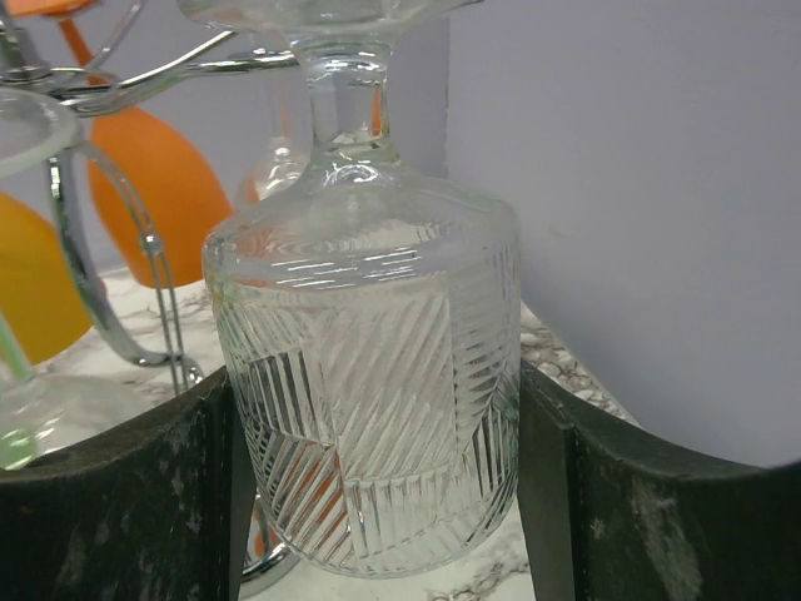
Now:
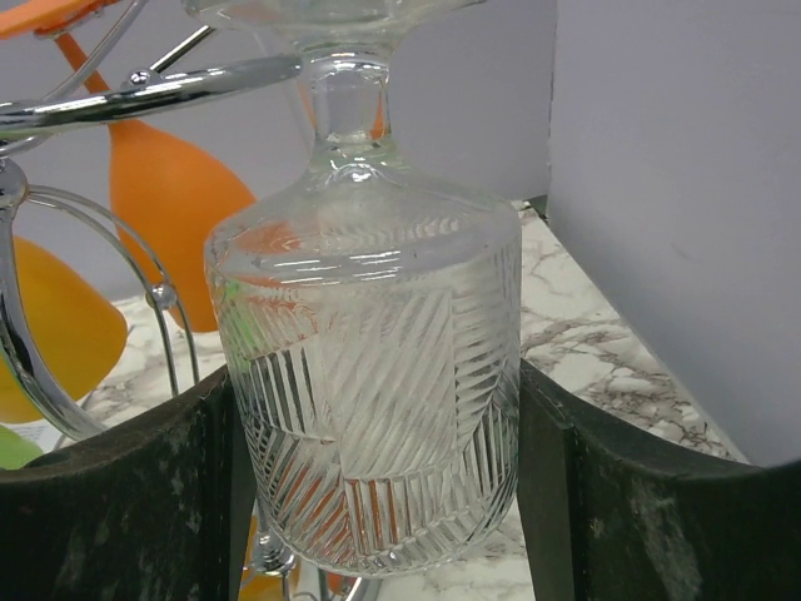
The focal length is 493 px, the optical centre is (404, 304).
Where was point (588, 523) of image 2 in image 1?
on the gripper
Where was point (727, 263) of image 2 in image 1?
[586, 237]
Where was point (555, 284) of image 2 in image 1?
hidden
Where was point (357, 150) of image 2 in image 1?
moved
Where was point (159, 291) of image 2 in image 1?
[150, 238]
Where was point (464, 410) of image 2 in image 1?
moved
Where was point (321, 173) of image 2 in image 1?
moved
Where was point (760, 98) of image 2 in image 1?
[601, 110]
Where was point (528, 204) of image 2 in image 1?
hidden
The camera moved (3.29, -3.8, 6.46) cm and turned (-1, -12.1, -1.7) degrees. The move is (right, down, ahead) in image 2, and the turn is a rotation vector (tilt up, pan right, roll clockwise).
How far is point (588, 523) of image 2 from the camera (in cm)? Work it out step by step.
In image 1: it moves with the camera, so can't triangulate
Depth: about 7.8 cm
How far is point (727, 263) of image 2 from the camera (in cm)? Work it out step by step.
In image 1: (586, 237)
Lens distortion: small
With the camera's turn undone = (586, 237) rotated by (1, 12.1, 1.7) degrees = (719, 228)
Shift in y = 228 - 263 = -35 px
Pixels from centre = 228 - 304 = -76 px
Depth = (focal length * move down - pixels from centre * move ahead) / shift = (493 * (-3.8) - (-76) * 6.46) / (-35) = (-1873.4 - (-490.96)) / (-35) = -1382.44 / (-35) = 39.5 cm
